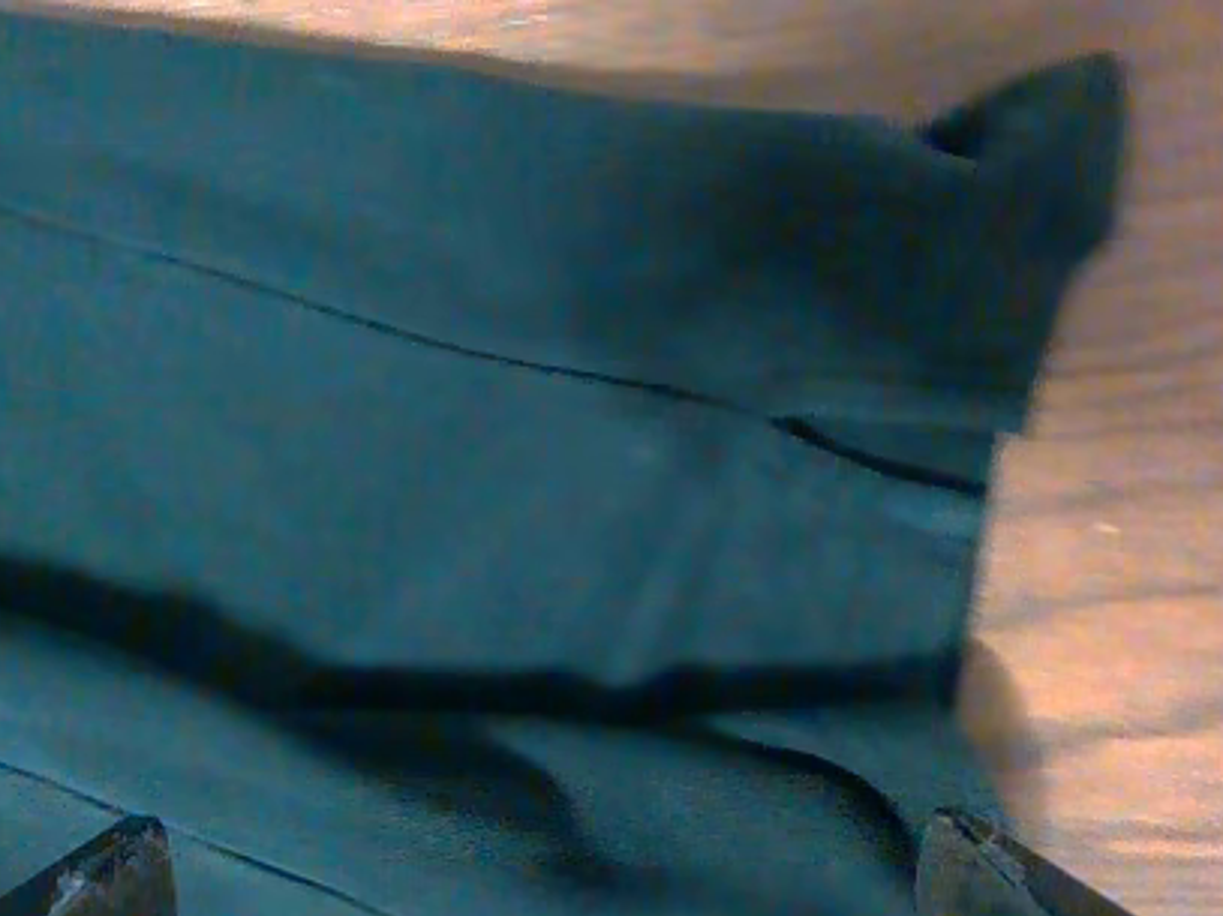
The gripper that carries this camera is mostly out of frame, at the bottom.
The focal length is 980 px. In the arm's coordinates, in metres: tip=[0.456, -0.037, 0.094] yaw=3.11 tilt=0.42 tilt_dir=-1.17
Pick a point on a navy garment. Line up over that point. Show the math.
Navy garment: at (289, 448)
Spot straight below the gripper: (633, 686)
Error right in the image ≈ -0.074 m
Error up in the image ≈ 0.048 m
Image right, in the arm's axes = (cos(yaw), sin(yaw)) = (cos(3.11), sin(3.11)) = (-1.000, 0.032)
Image up, in the arm's axes = (-sin(yaw), cos(yaw)) = (-0.032, -1.000)
Move = error right * image right + error up * image up = -0.074 * (-1.000, 0.032) + 0.048 * (-0.032, -1.000) = (0.072, -0.050) m
Goal = tip + move = (0.456, -0.037) + (0.072, -0.050) = (0.528, -0.087) m
Length of the move = sqrt(0.072^2 + (-0.050)^2) = 0.088 m
Already lined up (within 0.02 m)? 0.088 >= 0.02, so no
